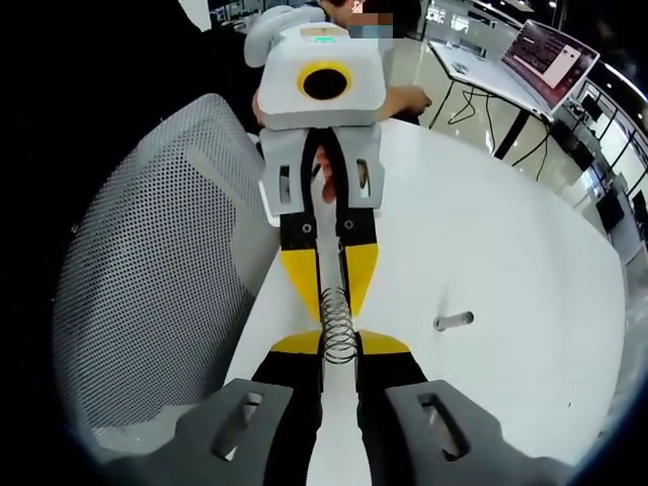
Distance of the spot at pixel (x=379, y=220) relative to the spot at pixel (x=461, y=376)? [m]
0.216 m
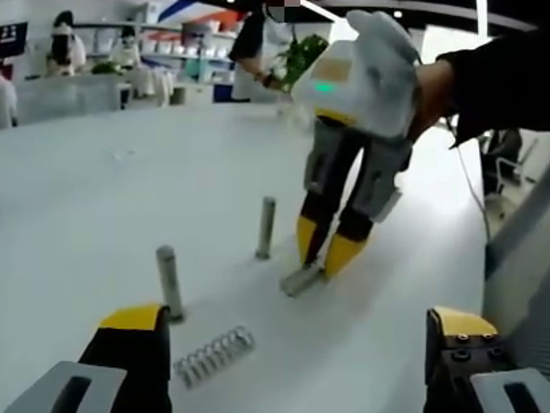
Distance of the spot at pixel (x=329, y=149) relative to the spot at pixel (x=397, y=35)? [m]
0.110 m
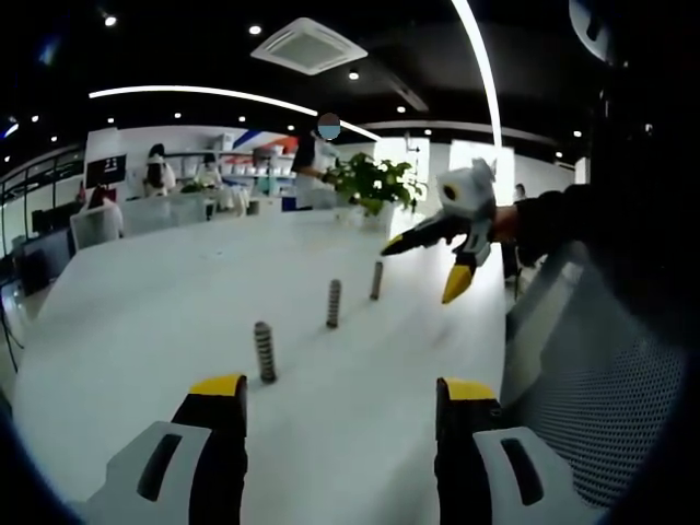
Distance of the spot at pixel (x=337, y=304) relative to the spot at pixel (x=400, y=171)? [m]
0.767 m
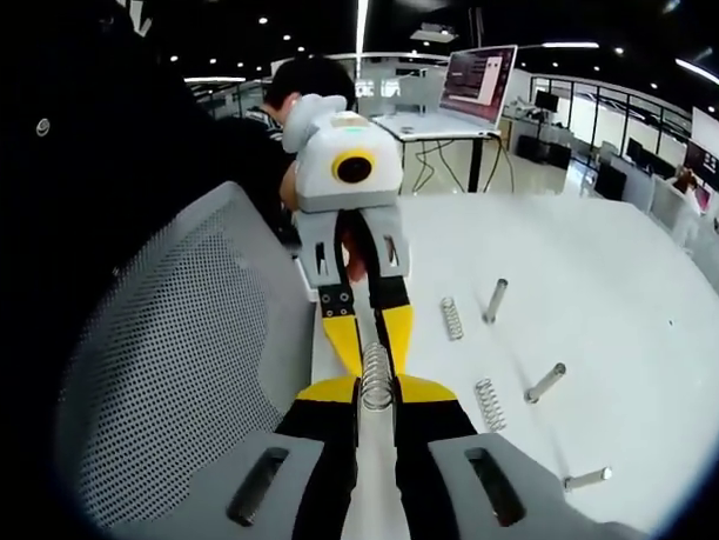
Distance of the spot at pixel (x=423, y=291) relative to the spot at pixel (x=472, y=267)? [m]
0.090 m
